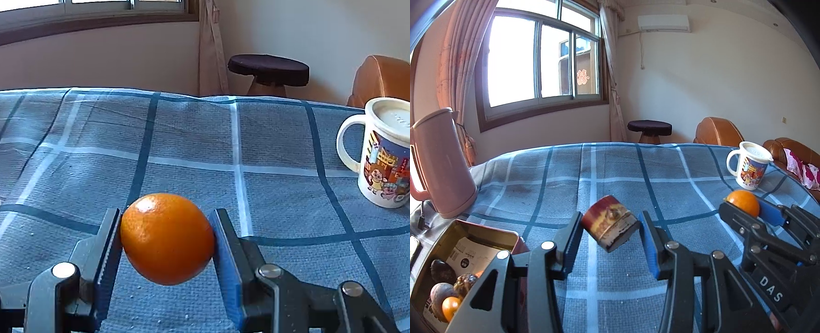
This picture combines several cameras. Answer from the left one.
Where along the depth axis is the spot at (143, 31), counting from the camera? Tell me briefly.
About 1.636 m from the camera.
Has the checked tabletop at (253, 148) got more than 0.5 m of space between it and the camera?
No
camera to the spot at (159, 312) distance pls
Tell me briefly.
About 0.165 m.
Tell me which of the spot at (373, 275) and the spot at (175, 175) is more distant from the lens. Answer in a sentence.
The spot at (175, 175) is more distant.
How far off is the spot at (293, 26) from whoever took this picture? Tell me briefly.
Maybe 2.047 m.
